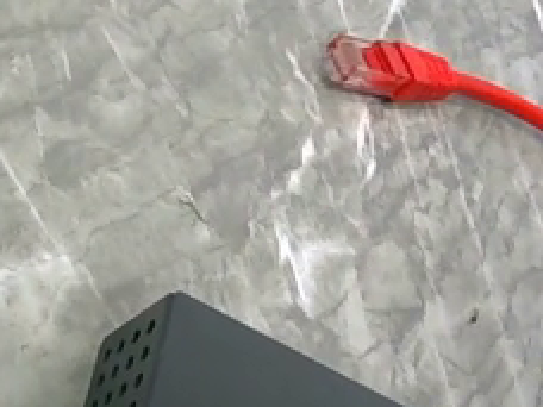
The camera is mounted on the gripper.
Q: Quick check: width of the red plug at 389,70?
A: About 1.6 centimetres.
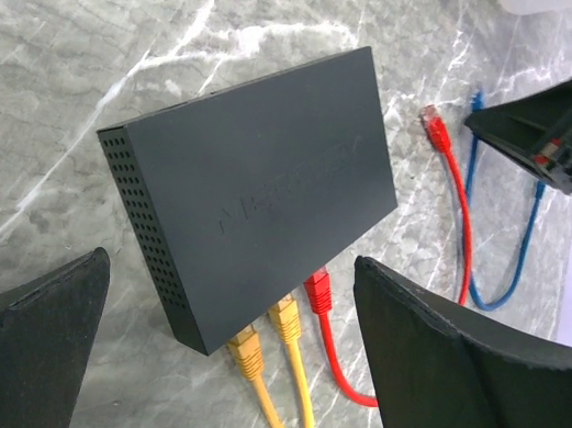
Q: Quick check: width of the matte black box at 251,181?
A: About 9.8 centimetres.
